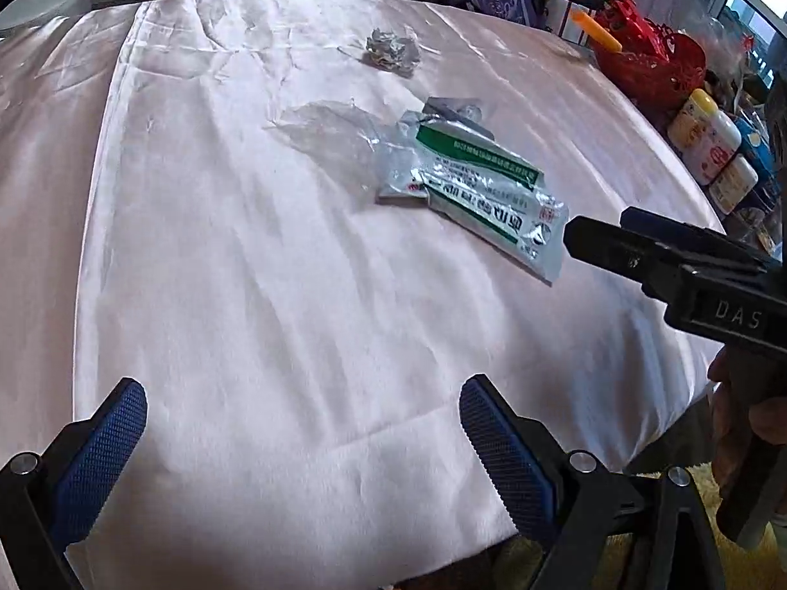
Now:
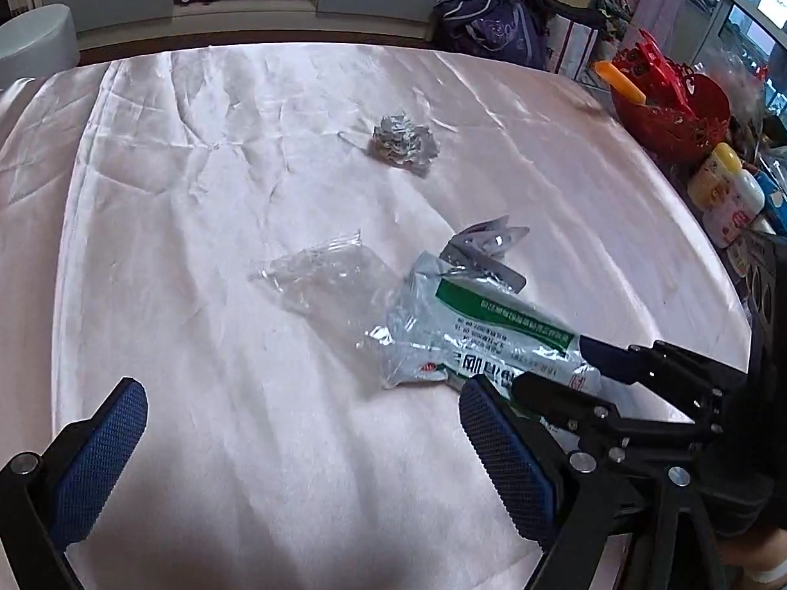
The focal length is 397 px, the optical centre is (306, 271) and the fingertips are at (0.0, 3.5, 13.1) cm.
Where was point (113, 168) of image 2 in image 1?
[150, 65]
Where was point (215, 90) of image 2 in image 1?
[234, 18]
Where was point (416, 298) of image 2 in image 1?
[399, 139]
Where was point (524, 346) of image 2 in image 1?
[495, 180]
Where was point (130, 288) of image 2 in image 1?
[164, 134]
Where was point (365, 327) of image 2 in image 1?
[357, 154]
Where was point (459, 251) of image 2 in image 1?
[436, 110]
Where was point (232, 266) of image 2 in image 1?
[249, 120]
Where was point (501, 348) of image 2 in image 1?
[475, 182]
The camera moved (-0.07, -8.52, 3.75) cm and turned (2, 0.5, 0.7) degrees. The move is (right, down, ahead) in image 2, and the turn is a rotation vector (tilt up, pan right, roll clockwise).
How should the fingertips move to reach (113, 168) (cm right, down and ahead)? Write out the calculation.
Same point in image 1: (150, 65)
Lens distortion: too large to triangulate
Estimated depth ≈ 23.5 cm
Right of the camera ≈ -12.8 cm
Down from the camera ≈ -6.8 cm
From the fingertips = (right, down, depth) - fingertips = (-12.8, -6.8, 23.5) - (0.0, 3.5, 13.1) = (-12.8, -10.3, 10.4) cm
Would closing now pinch that exact spot? no
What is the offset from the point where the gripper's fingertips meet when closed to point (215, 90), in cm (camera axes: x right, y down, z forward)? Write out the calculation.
Same point in image 1: (234, 18)
Lens distortion: too large to triangulate
Estimated depth ≈ 29.6 cm
Right of the camera ≈ -7.5 cm
Down from the camera ≈ -14.9 cm
From the fingertips = (right, down, depth) - fingertips = (-7.5, -14.9, 29.6) - (0.0, 3.5, 13.1) = (-7.5, -18.4, 16.5) cm
Would closing now pinch that exact spot? no
